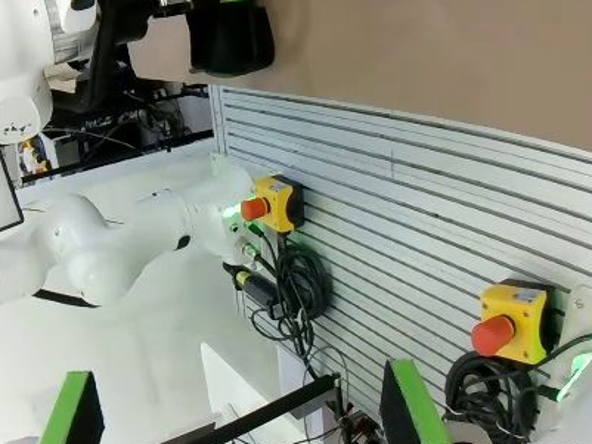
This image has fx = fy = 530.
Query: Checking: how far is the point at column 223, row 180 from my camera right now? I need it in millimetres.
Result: 1022
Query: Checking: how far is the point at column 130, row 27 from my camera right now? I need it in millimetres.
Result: 508
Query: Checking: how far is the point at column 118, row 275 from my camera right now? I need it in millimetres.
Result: 866
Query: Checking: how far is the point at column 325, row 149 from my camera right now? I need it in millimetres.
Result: 852
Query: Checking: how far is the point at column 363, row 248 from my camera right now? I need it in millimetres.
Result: 844
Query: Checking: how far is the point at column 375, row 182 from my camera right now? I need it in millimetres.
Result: 777
